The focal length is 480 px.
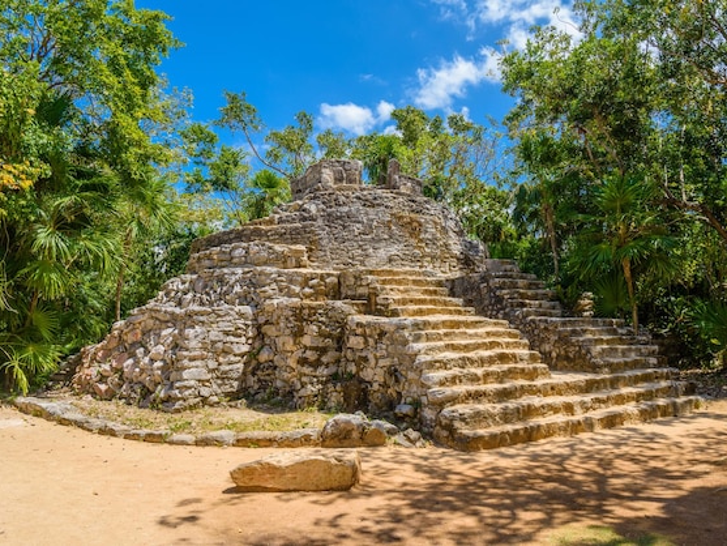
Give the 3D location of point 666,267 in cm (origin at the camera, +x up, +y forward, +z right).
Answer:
(10, 783, 498)

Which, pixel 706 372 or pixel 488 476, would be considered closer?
pixel 488 476

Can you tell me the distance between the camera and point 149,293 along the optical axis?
14798 mm

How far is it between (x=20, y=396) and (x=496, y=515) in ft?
25.5

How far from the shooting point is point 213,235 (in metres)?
10.4

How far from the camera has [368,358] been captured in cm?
627

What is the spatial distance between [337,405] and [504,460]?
8.23 ft

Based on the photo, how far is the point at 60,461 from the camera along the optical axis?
4574mm

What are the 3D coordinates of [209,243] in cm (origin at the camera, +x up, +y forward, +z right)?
(65, 1046, -338)

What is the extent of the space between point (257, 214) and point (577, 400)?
51.4 ft

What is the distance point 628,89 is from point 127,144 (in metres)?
9.53

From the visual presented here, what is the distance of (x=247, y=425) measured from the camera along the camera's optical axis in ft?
18.5

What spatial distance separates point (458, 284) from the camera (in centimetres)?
877

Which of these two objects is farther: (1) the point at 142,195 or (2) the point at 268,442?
(1) the point at 142,195

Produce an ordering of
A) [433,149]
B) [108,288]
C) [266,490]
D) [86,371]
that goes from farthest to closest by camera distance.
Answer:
[433,149] → [108,288] → [86,371] → [266,490]

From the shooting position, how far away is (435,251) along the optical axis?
1097cm

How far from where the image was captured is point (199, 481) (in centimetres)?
396

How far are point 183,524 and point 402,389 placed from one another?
10.2ft

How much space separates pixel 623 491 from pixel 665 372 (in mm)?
4453

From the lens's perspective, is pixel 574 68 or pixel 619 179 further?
pixel 574 68

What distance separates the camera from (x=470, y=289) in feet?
28.3

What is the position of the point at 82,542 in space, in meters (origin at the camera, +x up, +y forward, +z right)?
(-1.58, 2.79, -1.65)

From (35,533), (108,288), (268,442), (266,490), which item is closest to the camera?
(35,533)
